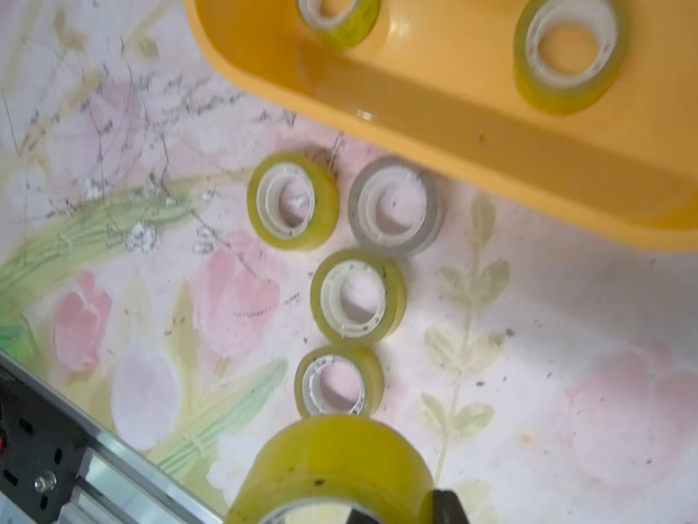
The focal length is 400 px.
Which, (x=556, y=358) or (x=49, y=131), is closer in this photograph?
(x=556, y=358)

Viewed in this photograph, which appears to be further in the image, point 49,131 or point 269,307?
point 49,131

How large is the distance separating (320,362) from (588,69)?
0.18m

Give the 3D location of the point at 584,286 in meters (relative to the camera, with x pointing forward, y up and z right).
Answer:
(0.175, -0.011, 0.112)

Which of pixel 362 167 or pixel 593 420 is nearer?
pixel 593 420

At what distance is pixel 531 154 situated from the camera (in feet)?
0.61

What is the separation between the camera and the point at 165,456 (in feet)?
0.88

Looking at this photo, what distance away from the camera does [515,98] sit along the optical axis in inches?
7.51

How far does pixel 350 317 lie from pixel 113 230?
0.583ft

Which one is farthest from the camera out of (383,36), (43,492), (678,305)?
(43,492)

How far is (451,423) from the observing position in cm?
19.7

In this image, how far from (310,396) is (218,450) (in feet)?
0.27

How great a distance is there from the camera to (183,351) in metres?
0.27

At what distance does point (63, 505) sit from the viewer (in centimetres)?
29.8

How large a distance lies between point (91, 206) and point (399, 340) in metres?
0.23

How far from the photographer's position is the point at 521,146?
0.19 metres

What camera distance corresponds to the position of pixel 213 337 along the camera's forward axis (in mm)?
257

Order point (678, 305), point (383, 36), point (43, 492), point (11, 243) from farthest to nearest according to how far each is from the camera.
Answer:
point (11, 243), point (43, 492), point (383, 36), point (678, 305)

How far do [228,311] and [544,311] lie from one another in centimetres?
18.2

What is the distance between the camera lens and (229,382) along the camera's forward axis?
25.1cm

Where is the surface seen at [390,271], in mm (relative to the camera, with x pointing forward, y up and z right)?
(197, -5, 22)

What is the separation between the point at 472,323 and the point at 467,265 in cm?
2.8

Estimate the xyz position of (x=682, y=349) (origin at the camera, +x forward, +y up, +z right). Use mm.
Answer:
(158, -36, 150)
